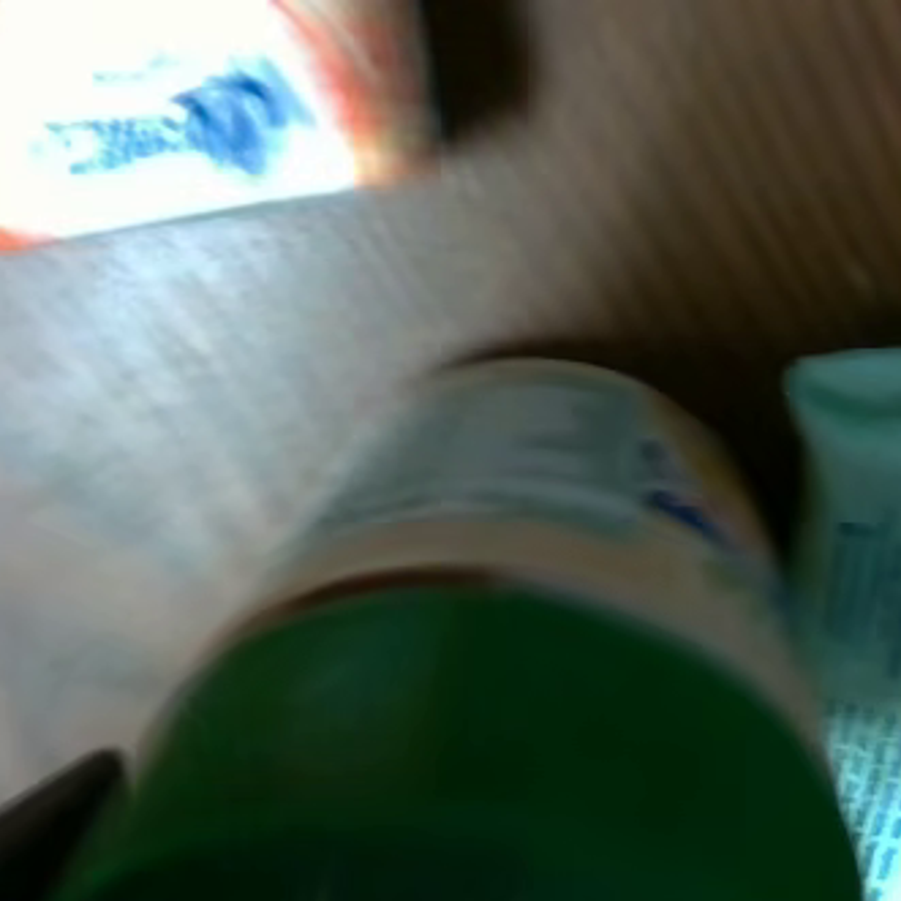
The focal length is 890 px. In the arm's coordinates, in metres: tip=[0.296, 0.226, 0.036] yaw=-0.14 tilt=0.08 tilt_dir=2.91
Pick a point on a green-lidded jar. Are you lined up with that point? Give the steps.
Green-lidded jar: at (472, 736)
Where the gripper would land: (547, 577)
Error right in the image ≈ -0.001 m
Error up in the image ≈ 0.030 m (measured in the arm's xy plane; from this camera angle, the point appears below the landing spot)
Image right, in the arm's axes = (cos(yaw), sin(yaw)) = (cos(-0.14), sin(-0.14)) = (0.990, -0.140)
Image up, in the arm's axes = (-sin(yaw), cos(yaw)) = (0.140, 0.990)
Move = error right * image right + error up * image up = -0.001 * (0.990, -0.140) + 0.030 * (0.140, 0.990) = (0.003, 0.030) m
Target = tip + move = (0.296, 0.226) + (0.003, 0.030) = (0.299, 0.256) m
Length of the move = sqrt(0.003^2 + 0.030^2) = 0.030 m
Lined up (within 0.02 m)? 0.030 >= 0.02, so no
